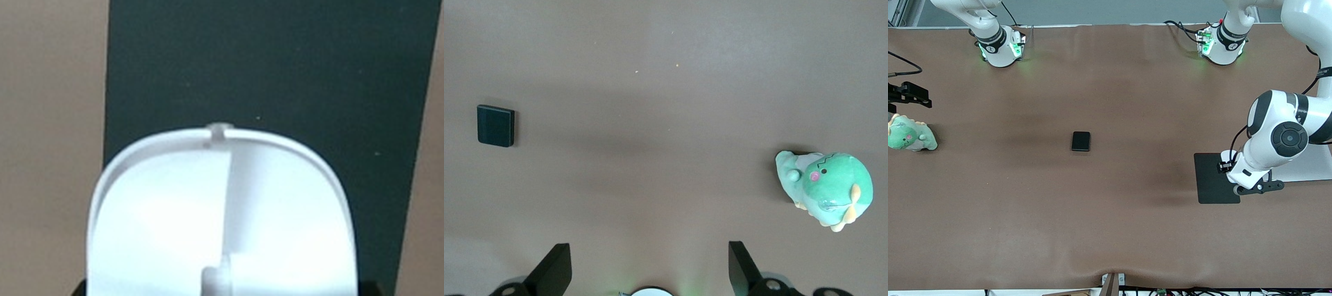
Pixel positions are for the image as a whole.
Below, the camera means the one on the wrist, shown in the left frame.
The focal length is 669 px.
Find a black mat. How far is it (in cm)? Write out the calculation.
Pixel: (274, 59)
Edge pixels: (107, 74), (420, 123)
Size in the image = sqrt((420 - 107)^2 + (123 - 74)^2) = 317 px
Real size ≈ 16.3 cm
Distance = focal length * real size / size in the image = 669 * 16.3 / 317 = 34.4 cm
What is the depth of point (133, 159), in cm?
13.3
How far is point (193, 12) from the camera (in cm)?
33.6
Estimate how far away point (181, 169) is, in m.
0.13
